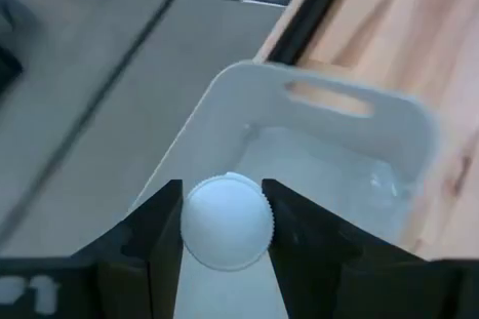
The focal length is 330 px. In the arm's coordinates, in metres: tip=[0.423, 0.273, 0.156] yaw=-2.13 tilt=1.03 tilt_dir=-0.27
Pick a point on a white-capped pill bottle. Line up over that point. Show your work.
White-capped pill bottle: pixel (225, 223)
Spot straight below the gripper: (227, 195)
Offset right in the picture: about 0.005 m
Offset up in the picture: about -0.015 m
Picture right, in the arm's axes = (cos(yaw), sin(yaw)) = (cos(-2.13), sin(-2.13)) = (-0.531, -0.848)
Picture up, in the arm's axes = (-sin(yaw), cos(yaw)) = (0.848, -0.531)
Move = offset right * picture right + offset up * picture up = 0.005 * (-0.531, -0.848) + (-0.015) * (0.848, -0.531) = (-0.015, 0.004) m
Goal = tip + move = (0.423, 0.273) + (-0.015, 0.004) = (0.408, 0.277) m
Length of the move = sqrt((-0.015)^2 + 0.004^2) = 0.016 m
Lined up to begin with (within 0.02 m)? 0.016 < 0.02, so yes
